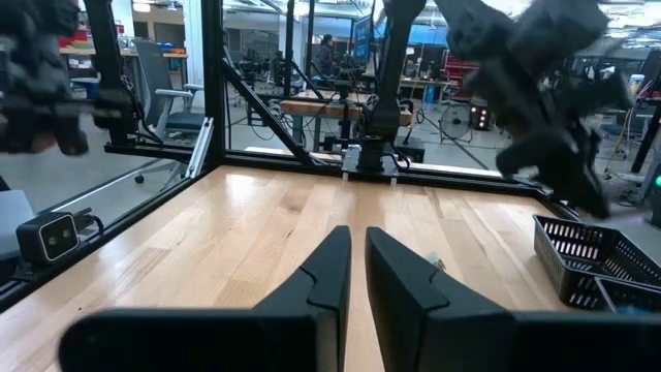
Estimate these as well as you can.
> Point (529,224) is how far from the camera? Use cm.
59.5 centimeters
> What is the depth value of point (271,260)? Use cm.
43.0 centimeters
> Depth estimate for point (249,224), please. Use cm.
51.8 centimeters
